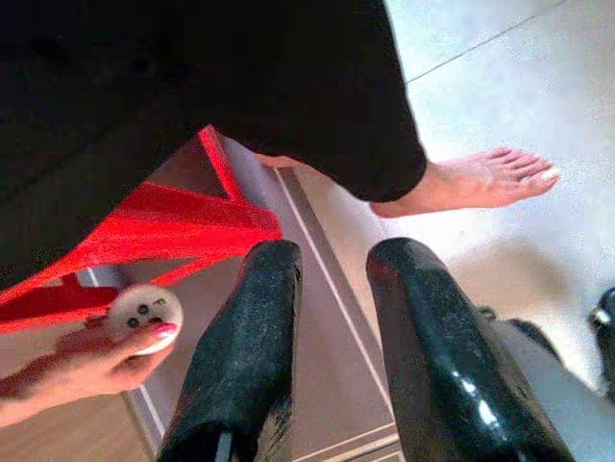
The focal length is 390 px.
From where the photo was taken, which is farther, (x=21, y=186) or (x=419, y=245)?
(x=21, y=186)

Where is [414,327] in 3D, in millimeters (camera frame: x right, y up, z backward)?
(17, -16, -65)

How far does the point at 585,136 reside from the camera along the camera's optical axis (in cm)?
58.7

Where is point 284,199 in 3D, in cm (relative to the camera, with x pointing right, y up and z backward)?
(-4.5, 5.2, -67.3)

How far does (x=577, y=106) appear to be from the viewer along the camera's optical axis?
587mm

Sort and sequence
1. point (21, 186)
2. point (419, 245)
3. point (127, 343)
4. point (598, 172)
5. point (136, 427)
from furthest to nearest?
point (136, 427) → point (598, 172) → point (127, 343) → point (21, 186) → point (419, 245)

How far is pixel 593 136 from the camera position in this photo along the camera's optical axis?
58.5 cm

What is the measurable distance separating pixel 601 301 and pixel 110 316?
67.5 cm

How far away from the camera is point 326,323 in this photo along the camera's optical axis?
2.181ft

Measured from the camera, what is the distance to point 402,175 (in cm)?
36.7

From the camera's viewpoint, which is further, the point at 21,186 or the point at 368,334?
the point at 368,334

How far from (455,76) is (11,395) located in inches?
26.73

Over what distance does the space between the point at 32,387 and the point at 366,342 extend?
482mm

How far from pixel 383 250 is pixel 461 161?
48.0 centimetres

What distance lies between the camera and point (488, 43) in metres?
0.606

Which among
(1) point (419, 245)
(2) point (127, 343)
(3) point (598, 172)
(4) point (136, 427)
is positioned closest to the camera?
(1) point (419, 245)

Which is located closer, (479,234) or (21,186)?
(21,186)

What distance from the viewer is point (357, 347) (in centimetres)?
66.5

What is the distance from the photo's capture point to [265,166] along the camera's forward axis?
661 mm

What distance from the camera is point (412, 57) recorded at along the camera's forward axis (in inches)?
24.70

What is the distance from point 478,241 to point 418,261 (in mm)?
594

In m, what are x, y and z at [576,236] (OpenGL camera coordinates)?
(0.409, -0.010, -0.594)

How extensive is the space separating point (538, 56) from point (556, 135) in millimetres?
125
